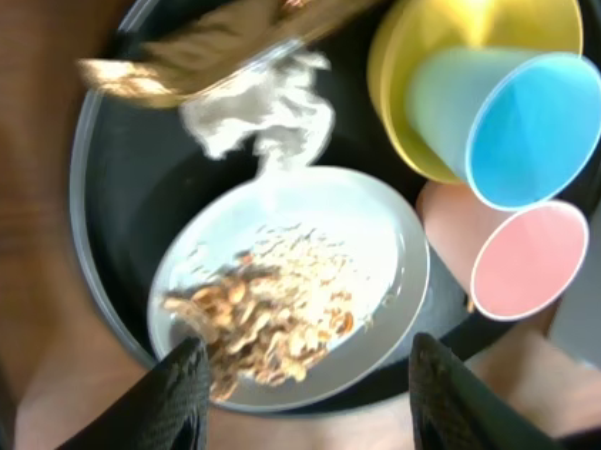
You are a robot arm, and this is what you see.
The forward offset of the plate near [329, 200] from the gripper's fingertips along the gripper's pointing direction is 189 mm.
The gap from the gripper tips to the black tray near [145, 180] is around 191 mm.
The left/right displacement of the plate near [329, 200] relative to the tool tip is 11 mm right.
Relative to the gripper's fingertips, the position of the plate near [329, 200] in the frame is higher.
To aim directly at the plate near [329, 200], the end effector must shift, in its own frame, down.
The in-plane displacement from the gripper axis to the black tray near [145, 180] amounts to 93 mm left and 33 mm down.
